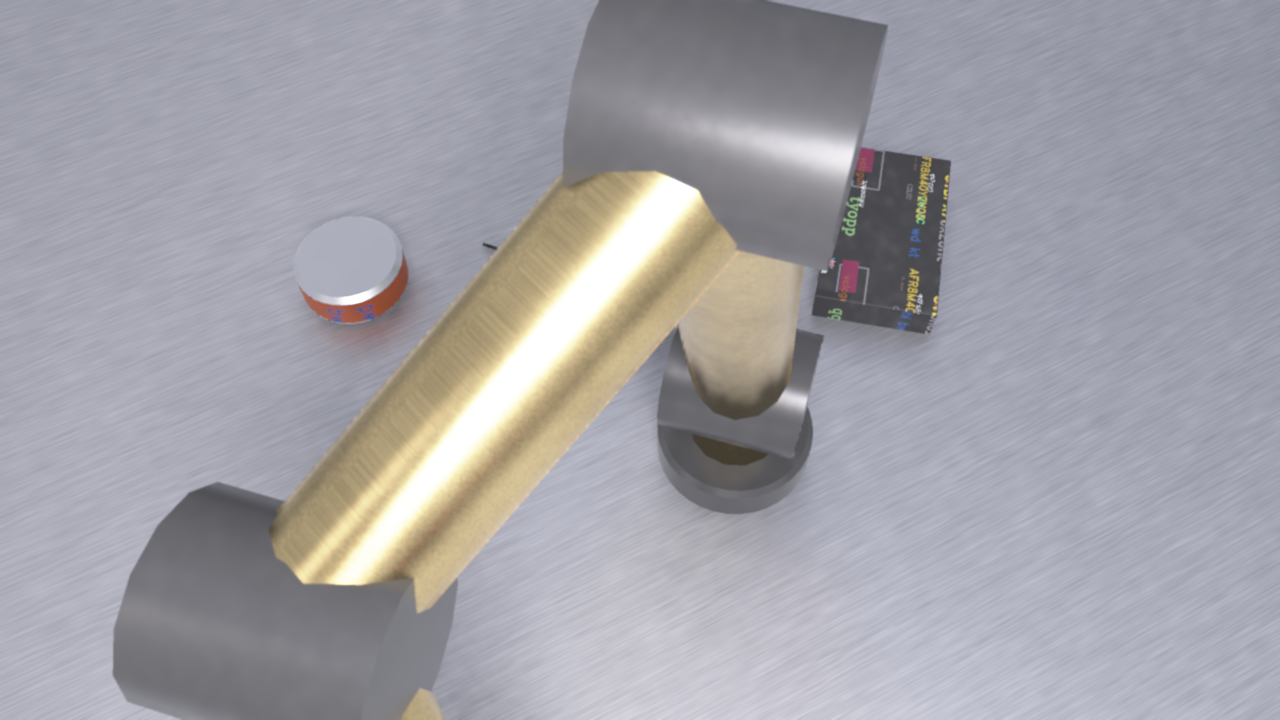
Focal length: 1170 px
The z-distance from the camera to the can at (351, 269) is 35.7 in.
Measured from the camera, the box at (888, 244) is 36.3 in away.
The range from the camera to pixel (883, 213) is 36.9 in.
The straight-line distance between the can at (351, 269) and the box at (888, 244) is 16.5 in.
